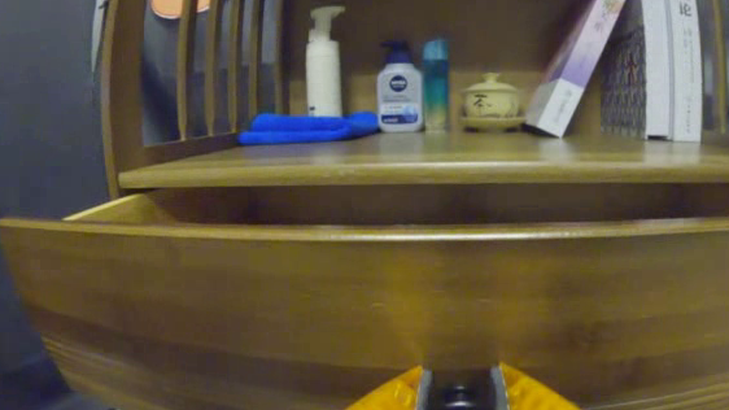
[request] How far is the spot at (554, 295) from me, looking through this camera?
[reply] 12.6 centimeters.
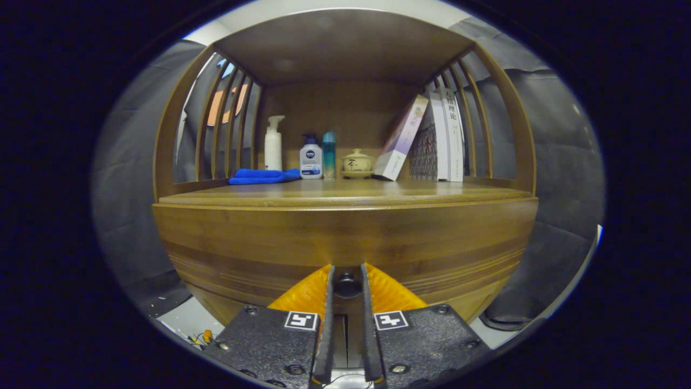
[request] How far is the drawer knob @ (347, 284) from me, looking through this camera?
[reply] 12.2 centimeters.
